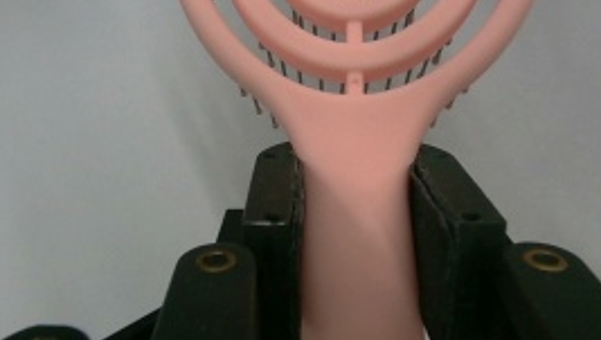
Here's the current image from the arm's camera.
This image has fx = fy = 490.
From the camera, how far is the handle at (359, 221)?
about 7.6 centimeters
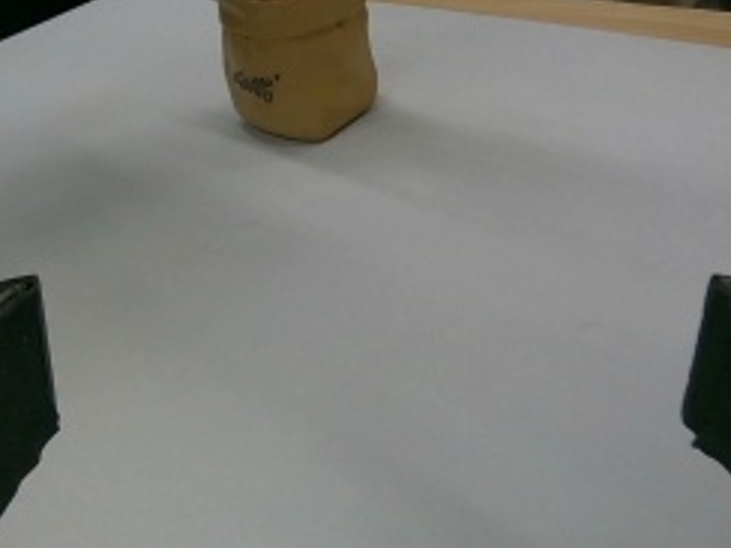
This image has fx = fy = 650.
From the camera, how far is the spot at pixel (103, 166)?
about 35.9 centimeters
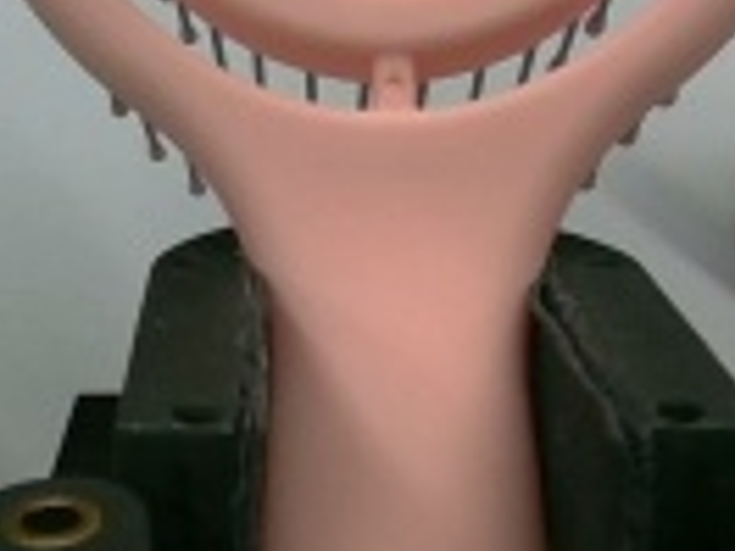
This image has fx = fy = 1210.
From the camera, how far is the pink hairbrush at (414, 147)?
about 8.0 centimeters
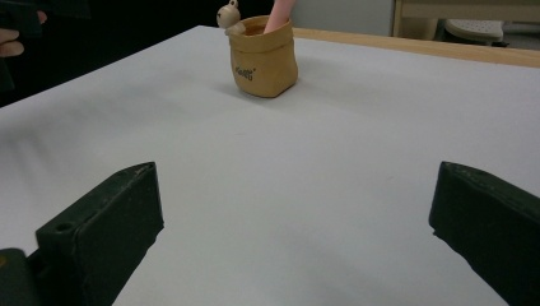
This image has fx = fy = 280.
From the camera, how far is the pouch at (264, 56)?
about 30.7 centimeters
